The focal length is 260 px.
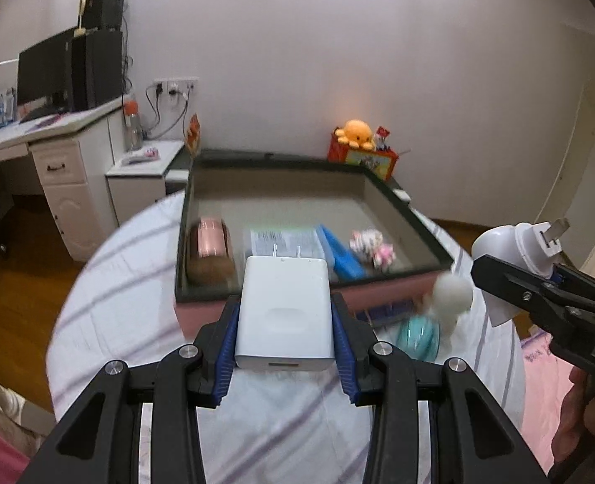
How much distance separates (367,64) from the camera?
42.42 inches

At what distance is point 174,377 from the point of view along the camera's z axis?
6.2 centimetres

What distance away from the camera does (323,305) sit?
4.13 inches

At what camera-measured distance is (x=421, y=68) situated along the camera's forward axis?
1.092 m

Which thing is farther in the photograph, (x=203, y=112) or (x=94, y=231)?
(x=203, y=112)

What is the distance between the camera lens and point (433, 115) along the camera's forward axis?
1.286m

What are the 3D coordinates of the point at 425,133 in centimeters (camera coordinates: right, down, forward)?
(81.7, -67.1, 137.0)

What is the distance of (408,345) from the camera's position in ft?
0.613

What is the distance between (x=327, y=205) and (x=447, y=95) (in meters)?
1.465

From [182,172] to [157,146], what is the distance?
0.957ft

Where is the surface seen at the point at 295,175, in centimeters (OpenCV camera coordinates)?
(-0.3, -10.2, 38.6)

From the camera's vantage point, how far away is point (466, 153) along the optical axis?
147.6 cm

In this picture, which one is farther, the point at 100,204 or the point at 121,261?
the point at 100,204

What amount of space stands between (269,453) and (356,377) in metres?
0.129

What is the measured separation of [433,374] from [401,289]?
0.180 meters

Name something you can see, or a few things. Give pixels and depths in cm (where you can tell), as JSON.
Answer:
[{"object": "blue case", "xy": [340, 252]}, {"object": "white fluffy ball", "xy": [453, 290], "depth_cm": 21.5}, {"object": "white rectangular charger", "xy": [283, 311], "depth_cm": 10.2}, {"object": "pink box", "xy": [396, 290], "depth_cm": 23.8}, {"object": "striped tablecloth", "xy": [129, 328], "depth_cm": 18.4}, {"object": "pink cylinder", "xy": [209, 244], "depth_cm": 22.3}]

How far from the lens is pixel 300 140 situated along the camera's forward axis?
133.2cm

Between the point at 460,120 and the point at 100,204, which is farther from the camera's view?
the point at 460,120
